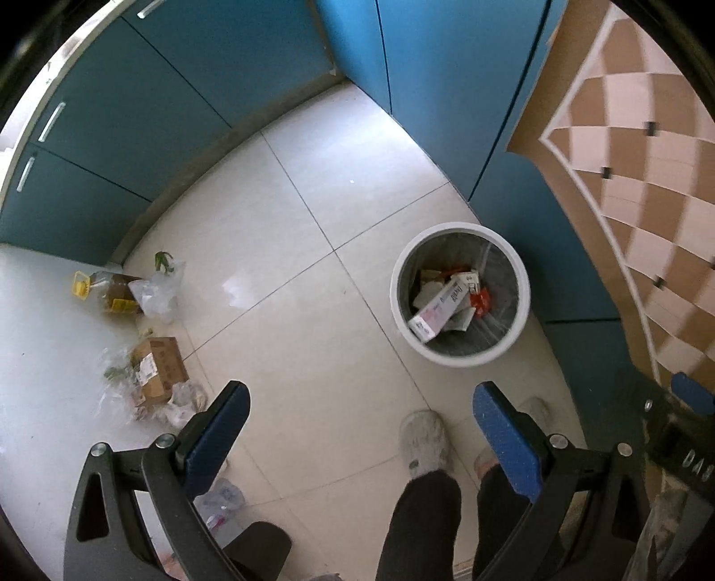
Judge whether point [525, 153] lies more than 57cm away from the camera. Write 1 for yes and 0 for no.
0
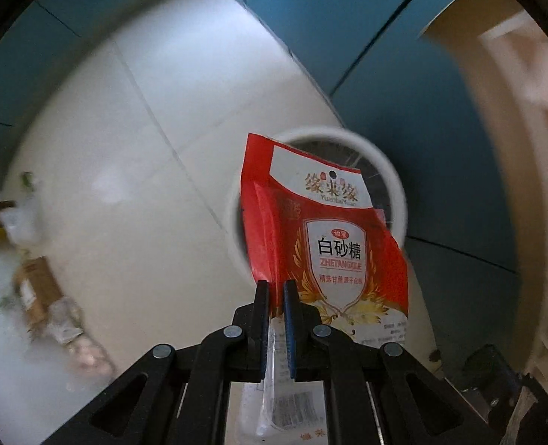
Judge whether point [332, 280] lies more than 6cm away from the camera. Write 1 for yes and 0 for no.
1
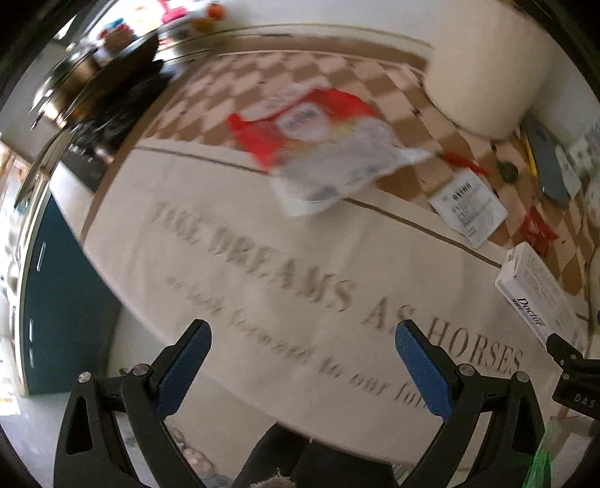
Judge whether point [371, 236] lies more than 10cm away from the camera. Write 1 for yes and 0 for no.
1
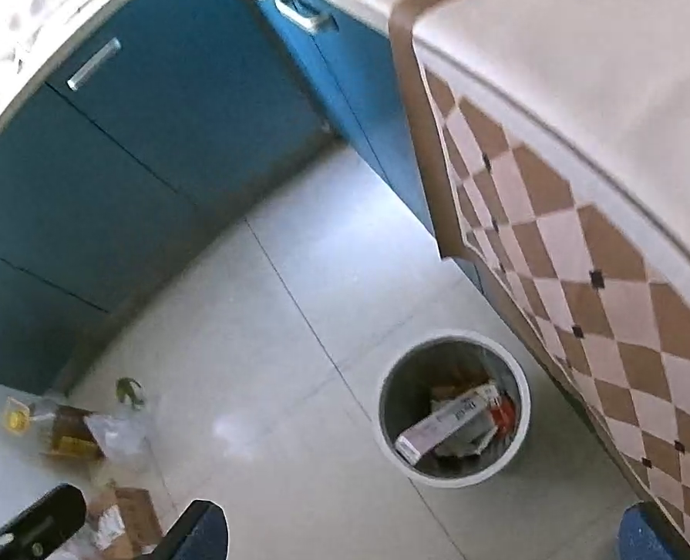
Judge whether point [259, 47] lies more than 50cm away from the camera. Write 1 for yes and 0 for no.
1
